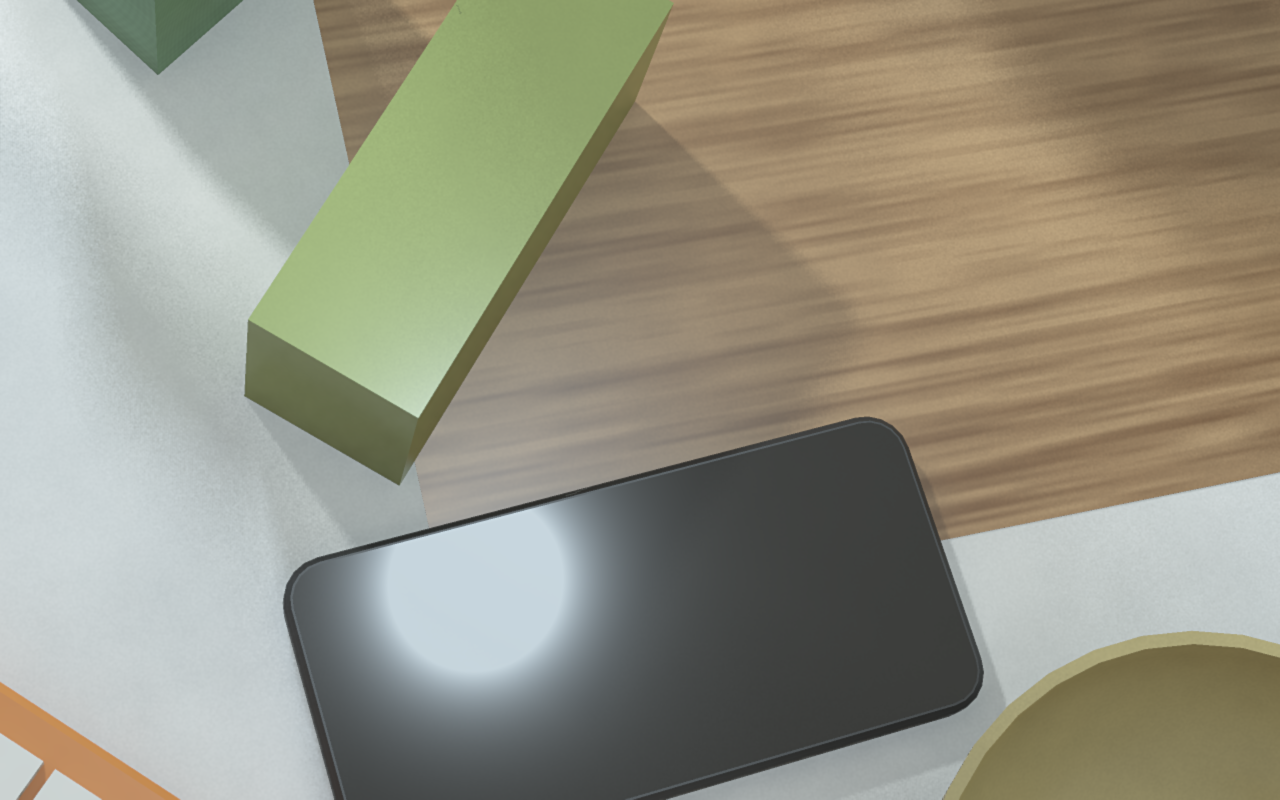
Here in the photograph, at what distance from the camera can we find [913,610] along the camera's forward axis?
1.893 ft

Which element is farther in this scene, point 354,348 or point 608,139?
point 608,139

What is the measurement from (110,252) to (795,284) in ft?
0.54

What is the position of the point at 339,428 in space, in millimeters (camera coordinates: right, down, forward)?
(-67, 6, 558)

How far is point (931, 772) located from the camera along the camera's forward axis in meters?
0.57

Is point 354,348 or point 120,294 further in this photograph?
point 120,294

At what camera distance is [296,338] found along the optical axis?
52.4cm

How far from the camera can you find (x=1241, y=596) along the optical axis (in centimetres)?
60.0

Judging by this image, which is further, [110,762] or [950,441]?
[950,441]

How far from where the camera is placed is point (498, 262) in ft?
1.76

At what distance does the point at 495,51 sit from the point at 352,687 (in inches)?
5.67

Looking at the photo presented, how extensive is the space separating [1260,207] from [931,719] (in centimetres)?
16.4

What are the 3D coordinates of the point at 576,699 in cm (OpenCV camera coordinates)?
(-1.4, 6.7, 55.8)

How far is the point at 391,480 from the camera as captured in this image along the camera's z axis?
573mm

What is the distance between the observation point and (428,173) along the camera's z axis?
540 millimetres

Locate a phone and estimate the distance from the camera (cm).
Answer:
[640,630], 56.5 cm

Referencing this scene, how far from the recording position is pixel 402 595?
0.56 metres

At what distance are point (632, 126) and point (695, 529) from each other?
0.10m
